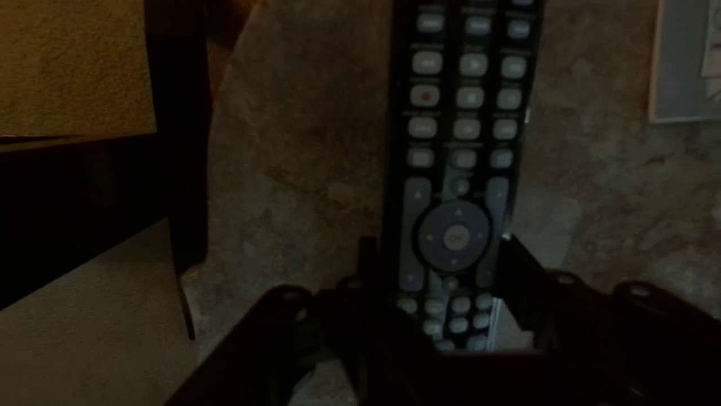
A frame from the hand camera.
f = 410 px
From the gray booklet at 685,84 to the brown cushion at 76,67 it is 0.863m.
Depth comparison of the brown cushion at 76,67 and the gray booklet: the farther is the brown cushion.
